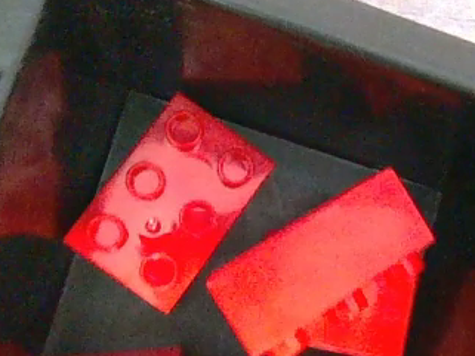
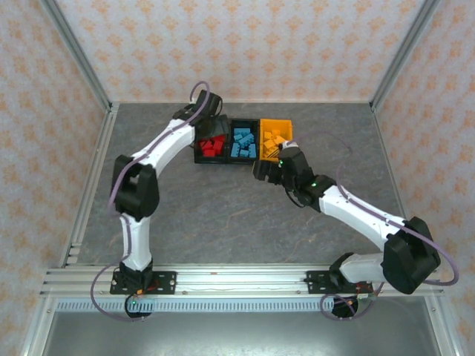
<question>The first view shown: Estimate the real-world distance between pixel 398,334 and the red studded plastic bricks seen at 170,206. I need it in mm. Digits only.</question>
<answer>69</answer>
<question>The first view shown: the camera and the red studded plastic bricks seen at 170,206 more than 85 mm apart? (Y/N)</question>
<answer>Y</answer>
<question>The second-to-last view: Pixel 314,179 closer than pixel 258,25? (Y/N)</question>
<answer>N</answer>
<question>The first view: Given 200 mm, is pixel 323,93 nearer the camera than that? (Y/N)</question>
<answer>Y</answer>
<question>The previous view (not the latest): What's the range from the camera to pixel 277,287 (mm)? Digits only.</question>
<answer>122</answer>
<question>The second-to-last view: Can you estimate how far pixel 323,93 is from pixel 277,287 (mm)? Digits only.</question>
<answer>42</answer>
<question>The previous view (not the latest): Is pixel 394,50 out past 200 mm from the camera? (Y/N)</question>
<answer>N</answer>
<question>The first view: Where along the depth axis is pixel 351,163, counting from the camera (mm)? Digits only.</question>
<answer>172</answer>
